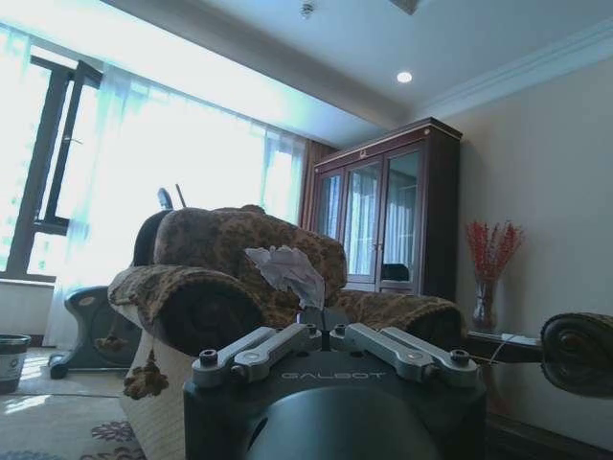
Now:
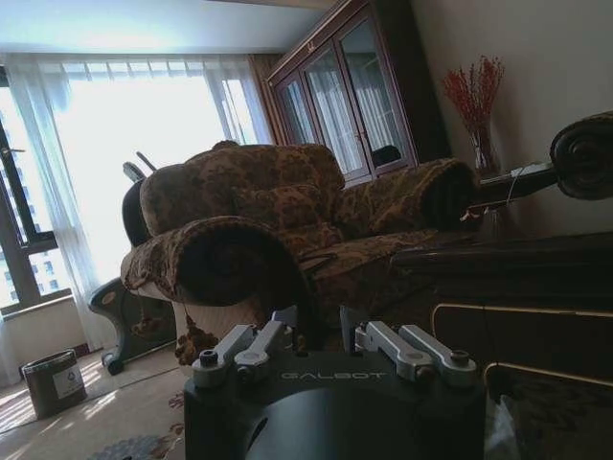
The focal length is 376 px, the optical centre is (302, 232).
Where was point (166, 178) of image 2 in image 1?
[190, 218]
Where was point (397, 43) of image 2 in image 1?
[438, 180]
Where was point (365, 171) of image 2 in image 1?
[370, 279]
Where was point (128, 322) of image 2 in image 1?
[94, 332]
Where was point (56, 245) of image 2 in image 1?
[65, 234]
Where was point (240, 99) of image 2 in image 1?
[285, 172]
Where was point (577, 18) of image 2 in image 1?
[598, 221]
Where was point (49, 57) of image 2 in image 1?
[142, 80]
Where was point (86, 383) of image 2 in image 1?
[23, 376]
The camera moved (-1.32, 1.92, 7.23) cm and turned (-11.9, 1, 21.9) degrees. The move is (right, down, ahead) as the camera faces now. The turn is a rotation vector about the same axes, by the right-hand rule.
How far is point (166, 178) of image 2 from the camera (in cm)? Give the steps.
Match in image 1: (190, 218)
Lens distortion: small
Without the rotation = (190, 218) rotated by (11.9, -1, -21.9) degrees = (169, 186)
Parallax in y = 186 - 178 = 8 px, too small to triangulate
Depth by eye ≈ 143.5 cm
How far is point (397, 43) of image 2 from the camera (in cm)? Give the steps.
Match in image 1: (438, 180)
Lens distortion: small
Without the rotation = (438, 180) rotated by (11.9, -1, -21.9) degrees = (393, 49)
Parallax in y = 49 - 43 = 6 px, too small to triangulate
Depth by eye ≈ 262.7 cm
